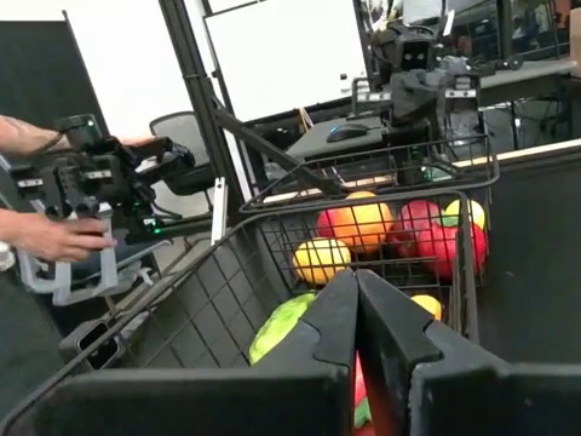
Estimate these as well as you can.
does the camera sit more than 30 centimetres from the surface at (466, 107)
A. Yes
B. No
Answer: A
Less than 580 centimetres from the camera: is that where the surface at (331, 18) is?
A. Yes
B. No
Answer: A
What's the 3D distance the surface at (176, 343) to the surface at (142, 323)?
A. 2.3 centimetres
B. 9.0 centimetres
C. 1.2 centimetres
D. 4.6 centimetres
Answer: B
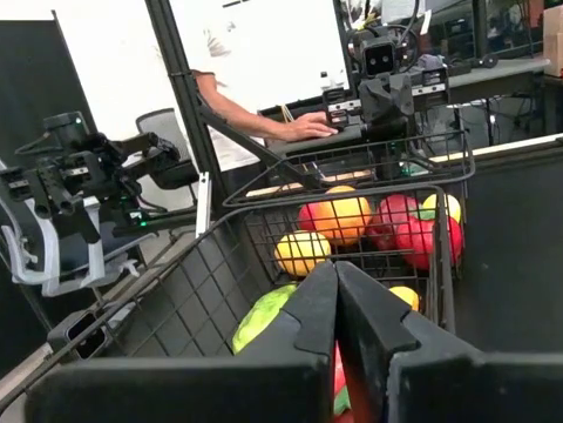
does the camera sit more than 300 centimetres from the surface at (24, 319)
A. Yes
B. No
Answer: B
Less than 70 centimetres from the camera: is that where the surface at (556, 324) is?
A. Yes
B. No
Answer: A
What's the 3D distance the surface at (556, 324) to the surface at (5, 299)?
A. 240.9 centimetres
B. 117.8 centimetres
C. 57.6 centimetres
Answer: A
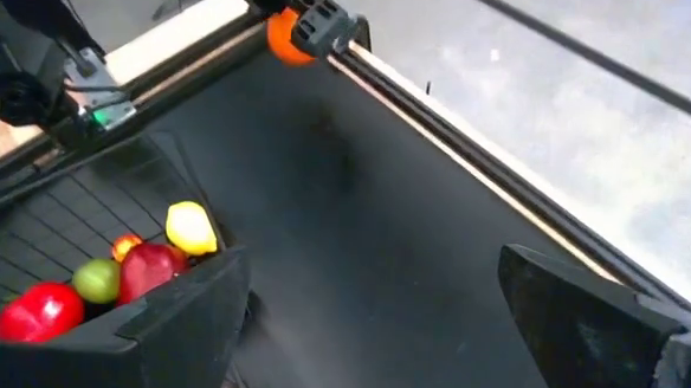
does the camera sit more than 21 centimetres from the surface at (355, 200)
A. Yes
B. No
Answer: A
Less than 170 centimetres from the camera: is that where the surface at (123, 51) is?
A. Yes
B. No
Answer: A
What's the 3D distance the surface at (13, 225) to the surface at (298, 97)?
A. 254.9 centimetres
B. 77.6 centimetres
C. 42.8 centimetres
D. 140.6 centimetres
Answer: C
